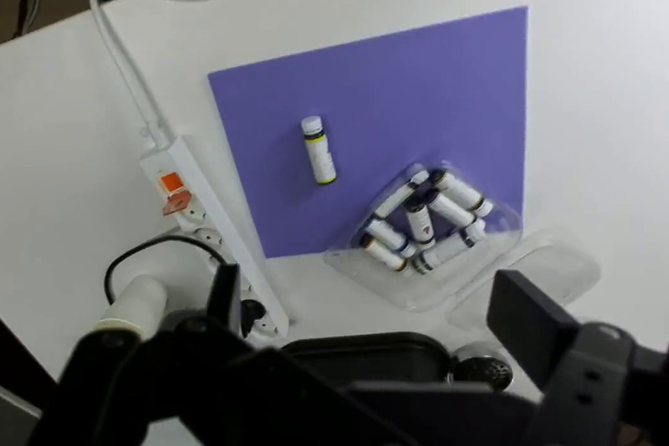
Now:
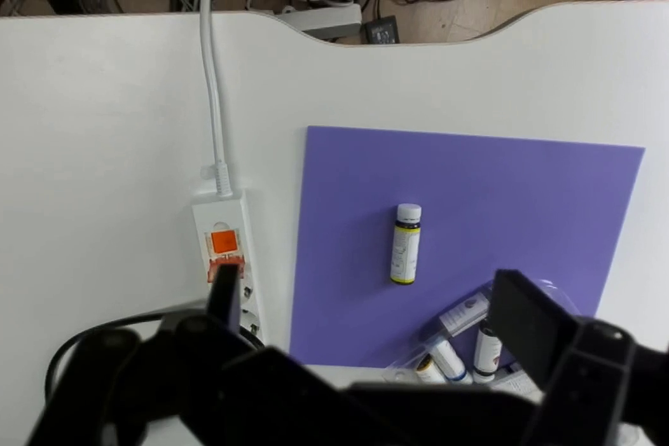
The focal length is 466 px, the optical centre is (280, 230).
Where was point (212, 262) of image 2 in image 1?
[169, 198]
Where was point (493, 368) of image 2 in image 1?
[427, 236]
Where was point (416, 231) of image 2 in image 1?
[322, 139]
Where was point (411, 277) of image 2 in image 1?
[330, 177]
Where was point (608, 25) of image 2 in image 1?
out of view
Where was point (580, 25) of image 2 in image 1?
out of view
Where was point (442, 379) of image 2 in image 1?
[387, 252]
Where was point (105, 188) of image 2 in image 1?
[85, 158]
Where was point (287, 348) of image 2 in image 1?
[259, 248]
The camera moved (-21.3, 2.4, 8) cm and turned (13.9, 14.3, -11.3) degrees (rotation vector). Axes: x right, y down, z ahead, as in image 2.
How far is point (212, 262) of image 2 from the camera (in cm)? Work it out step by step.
Same point in image 1: (169, 198)
Lens distortion: small
With the camera's turn undone = (169, 198) rotated by (-13.9, -14.3, 11.3) degrees = (32, 278)
Parallax in x = 32 − 212 = -180 px
Pixels from centre = 32 − 280 = -248 px
Depth = (focal length × move right − pixels from centre × move ahead) / parallax = (466 × (-21.3) − (-248) × 8) / (-180) = (-9925.8 − (-1984)) / (-180) = -7941.8 / (-180) = 44.1 cm
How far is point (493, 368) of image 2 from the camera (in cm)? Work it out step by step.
Same point in image 1: (427, 236)
Lens distortion: small
With the camera's turn undone = (427, 236) rotated by (-13.9, -14.3, 11.3) degrees = (294, 366)
Parallax in x = 294 − 493 = -199 px
Pixels from centre = 294 − 280 = 14 px
Depth = (focal length × move right − pixels from centre × move ahead) / parallax = (466 × (-21.3) − 14 × 8) / (-199) = (-9925.8 − 112) / (-199) = -10037.8 / (-199) = 50.4 cm
